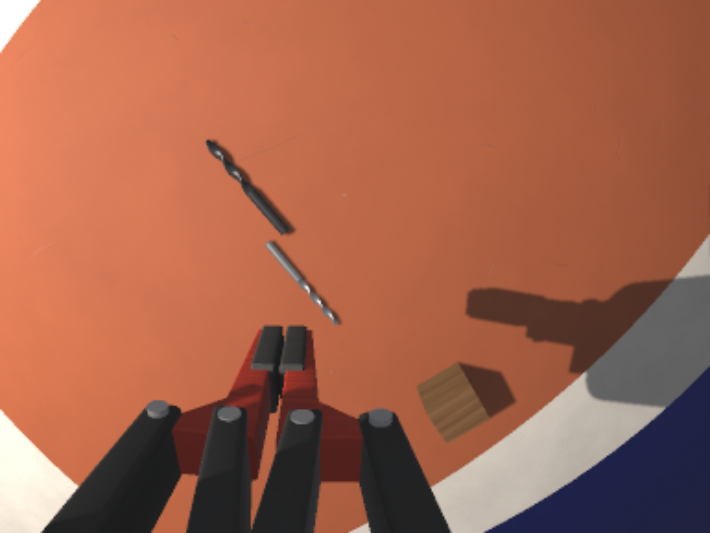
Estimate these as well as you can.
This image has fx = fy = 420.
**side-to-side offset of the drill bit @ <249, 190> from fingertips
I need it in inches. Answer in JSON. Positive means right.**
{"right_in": -1.0}

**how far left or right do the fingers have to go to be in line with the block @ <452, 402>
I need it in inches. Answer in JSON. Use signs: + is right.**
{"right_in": 3.3}

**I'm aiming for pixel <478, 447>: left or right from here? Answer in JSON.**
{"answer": "right"}

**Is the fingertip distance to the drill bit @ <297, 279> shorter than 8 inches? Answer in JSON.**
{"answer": true}

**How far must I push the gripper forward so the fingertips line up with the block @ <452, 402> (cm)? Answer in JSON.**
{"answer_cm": 7.0}

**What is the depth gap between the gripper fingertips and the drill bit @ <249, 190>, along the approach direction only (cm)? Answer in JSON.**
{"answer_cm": 9.3}

